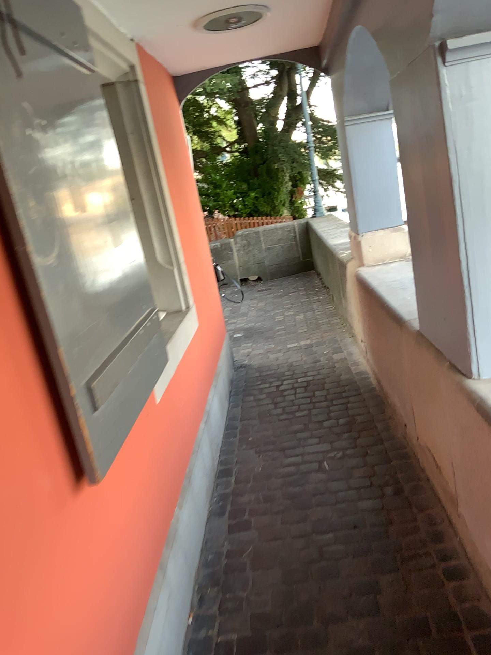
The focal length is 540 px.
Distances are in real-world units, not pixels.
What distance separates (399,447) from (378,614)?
1.06 m

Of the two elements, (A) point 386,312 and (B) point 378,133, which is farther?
(B) point 378,133

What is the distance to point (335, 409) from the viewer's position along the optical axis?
3.27m

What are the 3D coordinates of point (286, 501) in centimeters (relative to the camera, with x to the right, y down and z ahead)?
(18, 79, 245)

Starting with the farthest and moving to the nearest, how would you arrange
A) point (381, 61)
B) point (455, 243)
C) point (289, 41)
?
point (289, 41), point (381, 61), point (455, 243)

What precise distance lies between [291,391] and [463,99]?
2.48m

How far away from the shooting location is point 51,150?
1343 millimetres

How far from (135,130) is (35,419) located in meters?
2.04

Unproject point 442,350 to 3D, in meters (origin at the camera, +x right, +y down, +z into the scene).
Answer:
(0.66, 0.08, 1.82)

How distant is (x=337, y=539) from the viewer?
7.03ft

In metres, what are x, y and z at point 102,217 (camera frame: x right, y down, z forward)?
(-0.43, -0.32, 1.63)

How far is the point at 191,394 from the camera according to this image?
2.76 m

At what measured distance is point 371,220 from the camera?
3.69m

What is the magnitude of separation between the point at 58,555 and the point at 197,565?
1135mm

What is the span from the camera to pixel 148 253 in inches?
95.3

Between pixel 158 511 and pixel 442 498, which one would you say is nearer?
pixel 158 511

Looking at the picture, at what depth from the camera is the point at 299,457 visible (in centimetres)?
280

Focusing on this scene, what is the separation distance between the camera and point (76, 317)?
4.21 ft

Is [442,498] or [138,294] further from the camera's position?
[442,498]

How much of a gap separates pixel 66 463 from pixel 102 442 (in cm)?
10

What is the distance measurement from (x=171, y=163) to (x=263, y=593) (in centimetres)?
244

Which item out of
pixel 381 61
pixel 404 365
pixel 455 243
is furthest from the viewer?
pixel 381 61

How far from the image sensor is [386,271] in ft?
10.8
